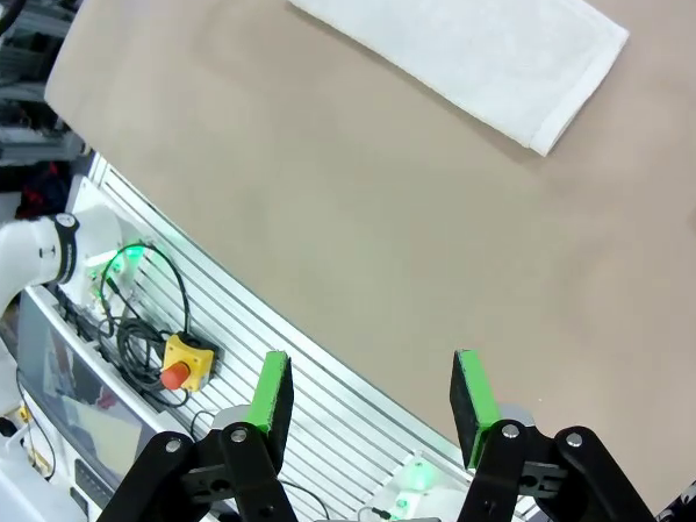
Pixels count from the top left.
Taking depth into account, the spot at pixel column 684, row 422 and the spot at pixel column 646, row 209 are 25.7cm apart.
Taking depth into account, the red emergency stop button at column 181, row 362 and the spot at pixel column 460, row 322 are 46.8cm apart.
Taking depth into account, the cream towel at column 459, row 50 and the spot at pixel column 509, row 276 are 23.5cm apart.
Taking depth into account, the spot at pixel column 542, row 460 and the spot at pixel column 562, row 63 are 39.8cm apart.
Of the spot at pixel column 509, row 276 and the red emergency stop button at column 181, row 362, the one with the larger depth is the red emergency stop button at column 181, row 362.
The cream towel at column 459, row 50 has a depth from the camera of 38.3cm.
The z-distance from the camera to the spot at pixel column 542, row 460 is 8.9cm.
